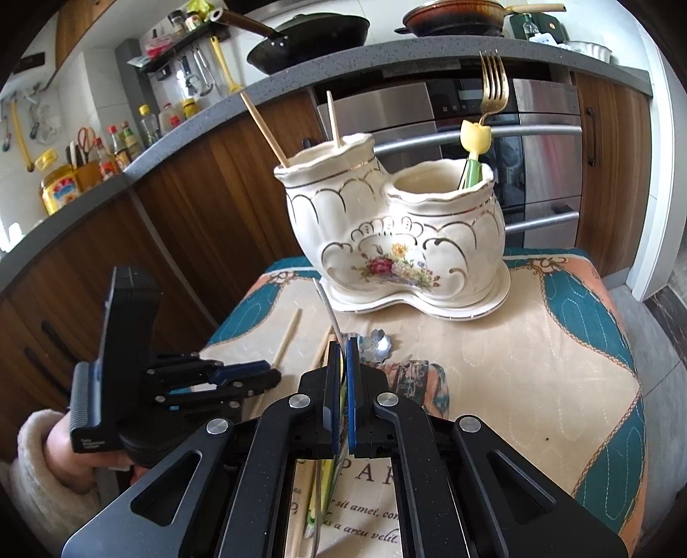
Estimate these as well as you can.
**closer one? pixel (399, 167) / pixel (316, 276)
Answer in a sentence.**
Pixel (316, 276) is closer.

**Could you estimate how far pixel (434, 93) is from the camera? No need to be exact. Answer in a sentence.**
It's about 36 cm away.

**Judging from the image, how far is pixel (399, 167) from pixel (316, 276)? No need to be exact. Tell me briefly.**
About 28 cm.

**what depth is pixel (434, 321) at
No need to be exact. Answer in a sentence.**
The depth is 22 cm.

